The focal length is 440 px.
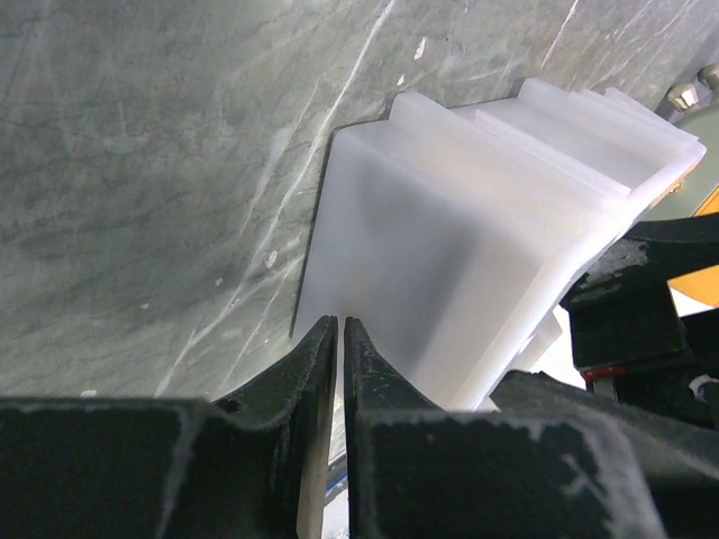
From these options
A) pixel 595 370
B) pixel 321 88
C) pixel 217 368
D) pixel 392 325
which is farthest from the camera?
pixel 595 370

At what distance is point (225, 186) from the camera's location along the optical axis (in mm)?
115

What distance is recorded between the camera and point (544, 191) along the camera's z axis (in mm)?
113

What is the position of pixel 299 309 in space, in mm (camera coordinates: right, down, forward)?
(-24, 15, 180)

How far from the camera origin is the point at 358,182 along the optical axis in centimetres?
13.0

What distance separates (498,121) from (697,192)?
452mm

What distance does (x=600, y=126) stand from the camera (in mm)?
170

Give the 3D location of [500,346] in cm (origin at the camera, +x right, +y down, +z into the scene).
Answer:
(3.6, 1.9, 11.0)

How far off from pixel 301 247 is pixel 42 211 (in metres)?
0.083

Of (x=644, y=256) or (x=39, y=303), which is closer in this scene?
(x=39, y=303)

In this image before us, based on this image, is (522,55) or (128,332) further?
(522,55)

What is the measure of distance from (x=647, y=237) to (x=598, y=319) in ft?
0.169

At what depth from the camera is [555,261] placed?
96mm

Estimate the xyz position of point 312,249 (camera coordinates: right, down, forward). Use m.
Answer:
(-0.016, -0.008, 0.158)

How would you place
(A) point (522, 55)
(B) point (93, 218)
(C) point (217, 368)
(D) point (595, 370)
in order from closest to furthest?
(B) point (93, 218)
(C) point (217, 368)
(A) point (522, 55)
(D) point (595, 370)

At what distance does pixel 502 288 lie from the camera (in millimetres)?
105

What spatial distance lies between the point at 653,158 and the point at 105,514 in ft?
0.612

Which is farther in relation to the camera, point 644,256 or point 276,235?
point 644,256

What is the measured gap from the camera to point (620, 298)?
8.89 inches

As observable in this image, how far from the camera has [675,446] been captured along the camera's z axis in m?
0.136

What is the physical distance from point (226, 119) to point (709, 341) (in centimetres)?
22.4

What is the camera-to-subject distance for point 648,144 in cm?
16.2
